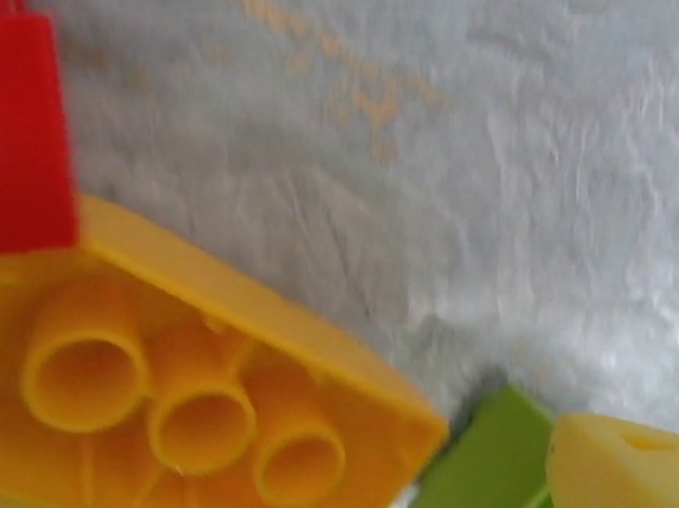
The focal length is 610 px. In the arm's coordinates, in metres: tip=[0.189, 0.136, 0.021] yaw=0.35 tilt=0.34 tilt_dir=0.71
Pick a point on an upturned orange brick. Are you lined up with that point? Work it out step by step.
Upturned orange brick: pixel (165, 419)
Where the gripper would land: (314, 447)
Gap right in the image ~ -0.022 m
Gap up in the image ~ 0.016 m
Image right, in the arm's axes = (cos(yaw), sin(yaw)) = (cos(0.35), sin(0.35)) = (0.939, 0.343)
Image up, in the arm's axes = (-sin(yaw), cos(yaw)) = (-0.343, 0.939)
Move = gap right * image right + gap up * image up = -0.022 * (0.939, 0.343) + 0.016 * (-0.343, 0.939) = (-0.026, 0.007) m
New position = tip + move = (0.189, 0.136) + (-0.026, 0.007) = (0.163, 0.143) m
Length of the move = sqrt((-0.026)**2 + 0.007**2) = 0.027 m
Lined up (within 0.02 m)? 0.027 >= 0.02, so no
